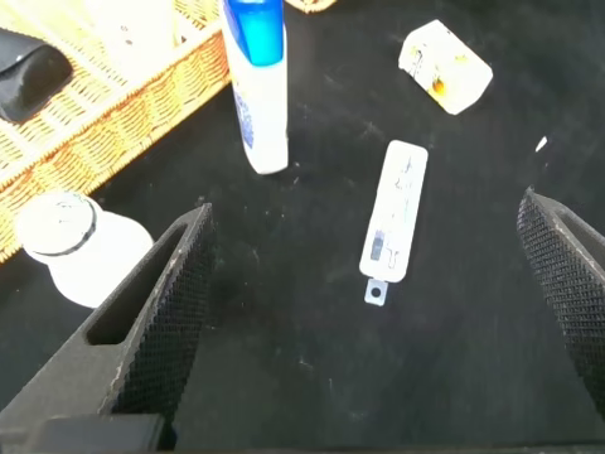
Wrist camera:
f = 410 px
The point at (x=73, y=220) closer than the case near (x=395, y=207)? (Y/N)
Y.

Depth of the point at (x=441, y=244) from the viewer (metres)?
About 0.328 m.

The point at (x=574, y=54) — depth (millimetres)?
About 425 mm.

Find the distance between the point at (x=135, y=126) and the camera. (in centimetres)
About 33.7 cm.

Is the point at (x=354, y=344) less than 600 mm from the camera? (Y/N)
Y.

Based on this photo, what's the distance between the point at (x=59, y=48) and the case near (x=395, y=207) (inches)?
About 13.6 in.

